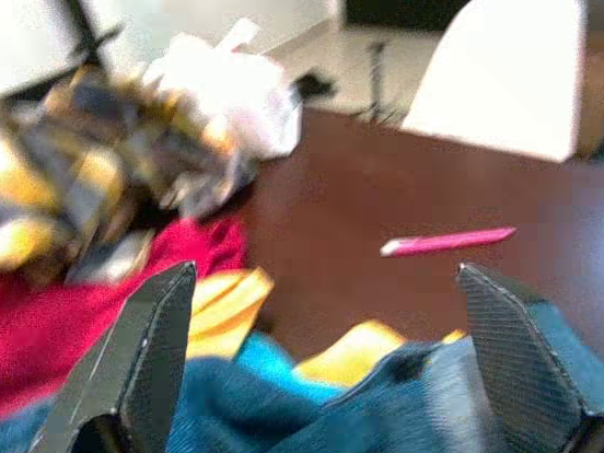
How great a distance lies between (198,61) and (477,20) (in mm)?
704

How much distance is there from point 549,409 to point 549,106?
1026 mm

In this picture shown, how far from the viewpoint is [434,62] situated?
1.069 metres

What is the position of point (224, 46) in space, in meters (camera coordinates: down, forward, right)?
(-0.289, 0.702, -0.124)

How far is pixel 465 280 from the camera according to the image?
11.1 cm

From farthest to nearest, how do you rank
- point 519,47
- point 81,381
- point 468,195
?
point 519,47 → point 468,195 → point 81,381

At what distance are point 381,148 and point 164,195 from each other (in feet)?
1.034

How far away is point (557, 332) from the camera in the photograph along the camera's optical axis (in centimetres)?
8.0

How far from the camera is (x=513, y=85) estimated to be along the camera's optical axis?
3.200 ft

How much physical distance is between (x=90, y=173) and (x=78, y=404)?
42.2cm

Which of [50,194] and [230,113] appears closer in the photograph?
[50,194]

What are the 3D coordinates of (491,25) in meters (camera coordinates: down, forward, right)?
(-0.449, 0.987, 0.424)

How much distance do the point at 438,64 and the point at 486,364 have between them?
109.3cm

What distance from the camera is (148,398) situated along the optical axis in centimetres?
7.5

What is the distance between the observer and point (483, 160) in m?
0.592

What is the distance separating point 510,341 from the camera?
8.8 cm

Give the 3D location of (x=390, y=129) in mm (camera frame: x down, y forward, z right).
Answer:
(-152, 693, 137)

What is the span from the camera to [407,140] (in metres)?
0.661

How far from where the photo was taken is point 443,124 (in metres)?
1.077

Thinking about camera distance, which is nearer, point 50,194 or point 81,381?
point 81,381

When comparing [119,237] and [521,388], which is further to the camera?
[119,237]

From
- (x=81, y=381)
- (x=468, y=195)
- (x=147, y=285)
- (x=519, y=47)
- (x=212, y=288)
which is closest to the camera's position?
(x=81, y=381)

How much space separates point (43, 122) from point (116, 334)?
0.418m
